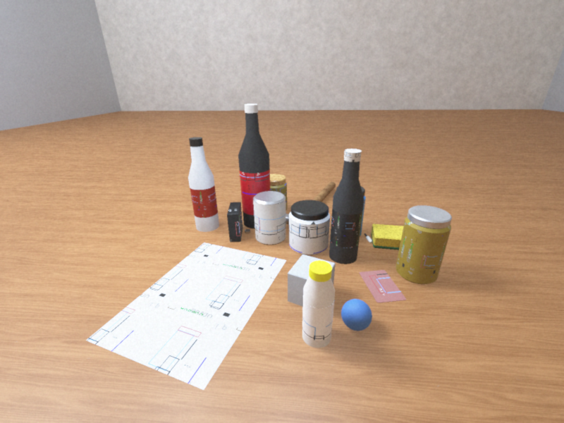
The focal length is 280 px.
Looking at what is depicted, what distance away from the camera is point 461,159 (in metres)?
1.325

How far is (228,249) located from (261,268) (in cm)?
11.2

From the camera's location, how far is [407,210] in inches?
32.35

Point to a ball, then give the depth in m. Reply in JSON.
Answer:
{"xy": [356, 314], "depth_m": 0.409}

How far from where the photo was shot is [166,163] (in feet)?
4.375

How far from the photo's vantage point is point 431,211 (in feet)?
1.646

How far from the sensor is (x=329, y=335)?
0.404 m

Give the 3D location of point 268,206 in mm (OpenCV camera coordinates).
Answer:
(-28, -10, 612)

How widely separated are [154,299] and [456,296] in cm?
53.6

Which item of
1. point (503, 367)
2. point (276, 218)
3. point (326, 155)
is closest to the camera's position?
point (503, 367)

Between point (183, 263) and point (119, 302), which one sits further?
point (183, 263)

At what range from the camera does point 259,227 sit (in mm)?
642

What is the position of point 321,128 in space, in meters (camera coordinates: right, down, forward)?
(0.316, -0.657, 2.223)

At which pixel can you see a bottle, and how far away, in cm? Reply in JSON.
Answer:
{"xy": [347, 211], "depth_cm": 53.5}

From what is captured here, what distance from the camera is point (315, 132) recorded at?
81.73 inches

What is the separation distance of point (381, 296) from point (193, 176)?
0.480m

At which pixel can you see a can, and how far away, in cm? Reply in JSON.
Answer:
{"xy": [270, 217], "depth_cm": 62.3}

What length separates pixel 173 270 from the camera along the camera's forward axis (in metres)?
0.574

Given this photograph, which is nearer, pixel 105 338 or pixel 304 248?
pixel 105 338

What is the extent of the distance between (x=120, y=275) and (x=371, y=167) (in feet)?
3.376
